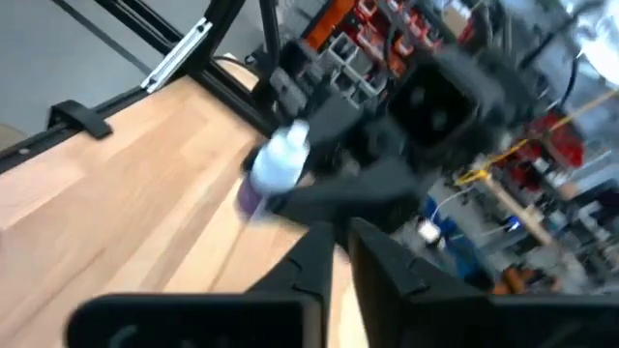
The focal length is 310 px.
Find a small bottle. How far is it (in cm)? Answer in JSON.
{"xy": [272, 179], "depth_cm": 10.9}
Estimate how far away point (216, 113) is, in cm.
55.1
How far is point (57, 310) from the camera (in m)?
0.256
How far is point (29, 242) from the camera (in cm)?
27.2
